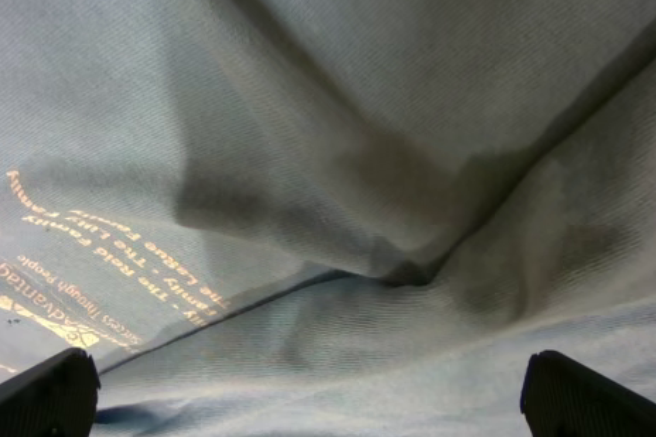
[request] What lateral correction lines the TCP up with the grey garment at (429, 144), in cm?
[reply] 2.8 right
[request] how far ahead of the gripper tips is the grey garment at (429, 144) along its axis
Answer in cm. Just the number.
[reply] 3.4
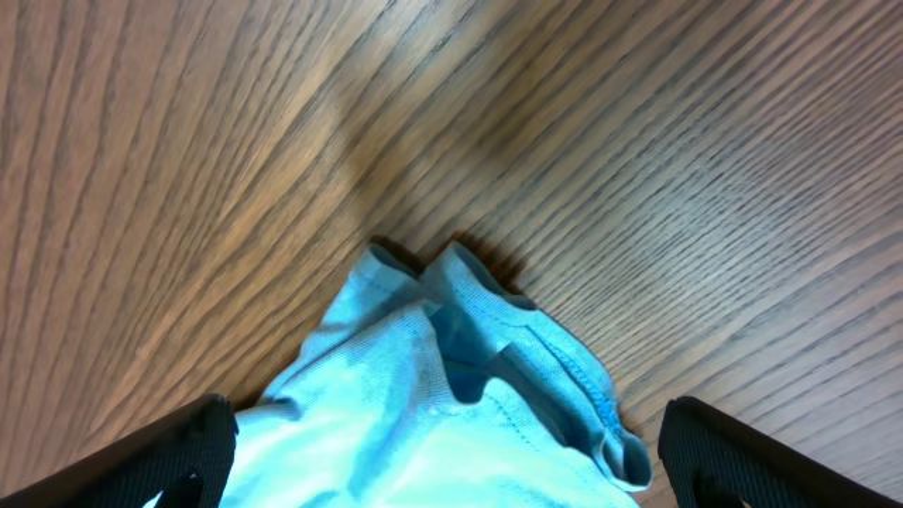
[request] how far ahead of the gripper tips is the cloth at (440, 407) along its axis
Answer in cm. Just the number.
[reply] 5.3
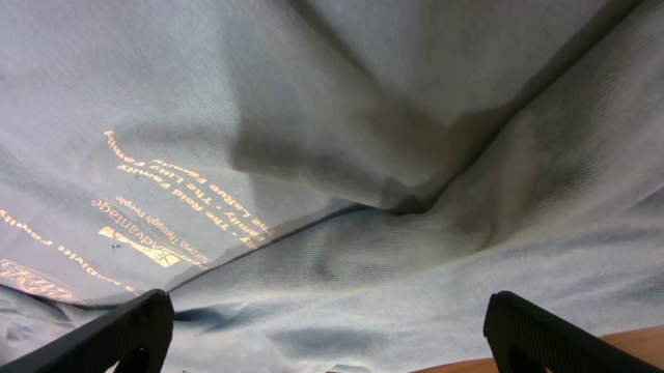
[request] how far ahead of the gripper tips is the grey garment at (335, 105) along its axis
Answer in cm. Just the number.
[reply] 3.4
